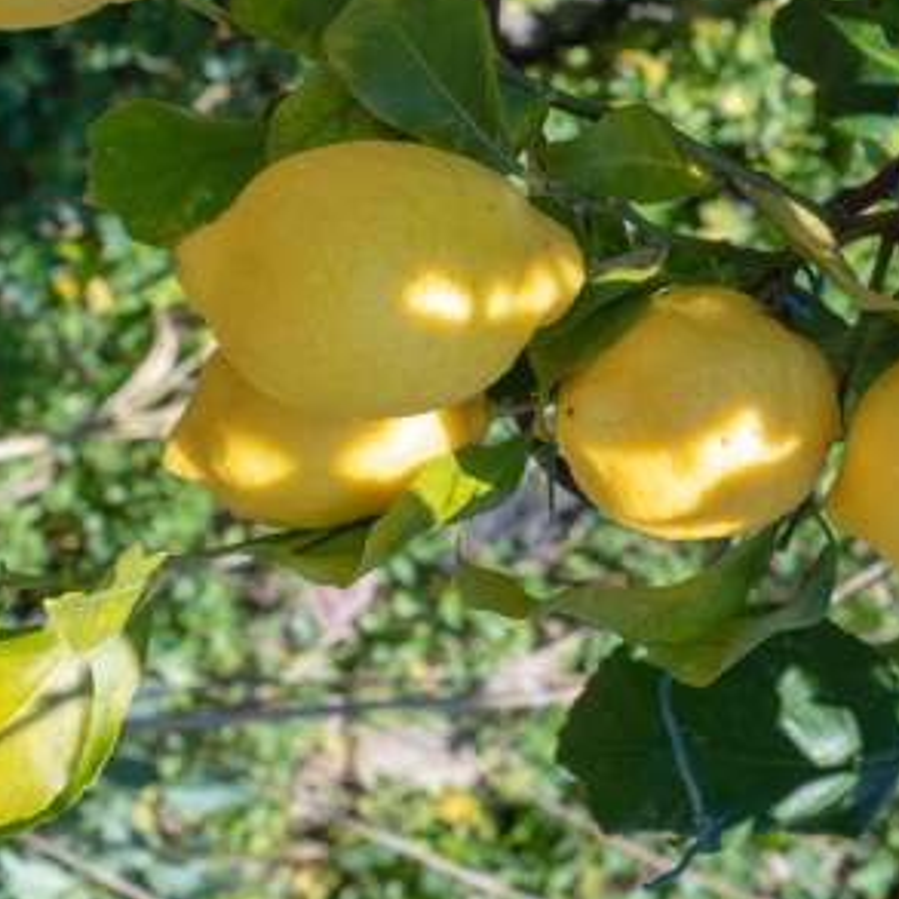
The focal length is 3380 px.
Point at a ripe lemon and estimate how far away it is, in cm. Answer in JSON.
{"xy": [378, 277], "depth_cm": 68.0}
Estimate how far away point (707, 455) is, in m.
0.717
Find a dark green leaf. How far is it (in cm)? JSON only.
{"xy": [682, 609], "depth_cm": 76.2}
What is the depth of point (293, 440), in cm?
73.6
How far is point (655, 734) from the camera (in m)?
0.940
